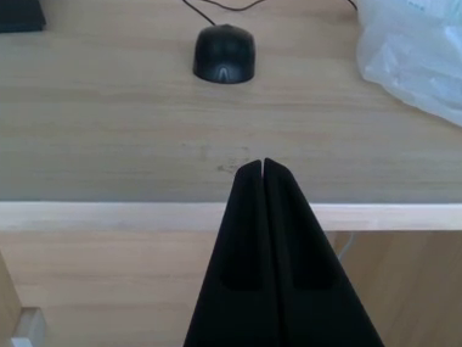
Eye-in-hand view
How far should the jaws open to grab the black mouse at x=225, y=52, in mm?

The black mouse at x=225, y=52: about 51mm.

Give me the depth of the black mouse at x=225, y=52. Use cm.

I'd estimate 33.1cm.

